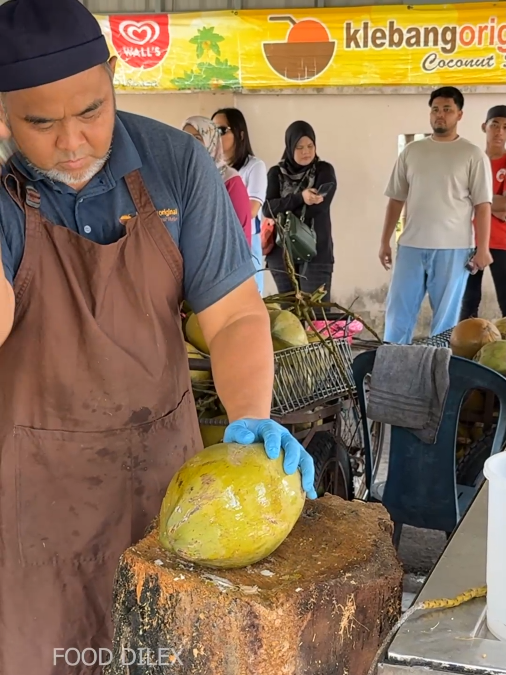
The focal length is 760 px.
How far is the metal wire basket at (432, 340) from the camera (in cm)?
333.2
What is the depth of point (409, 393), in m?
2.645
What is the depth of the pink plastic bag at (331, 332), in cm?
300.0
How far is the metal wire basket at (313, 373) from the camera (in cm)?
258.2
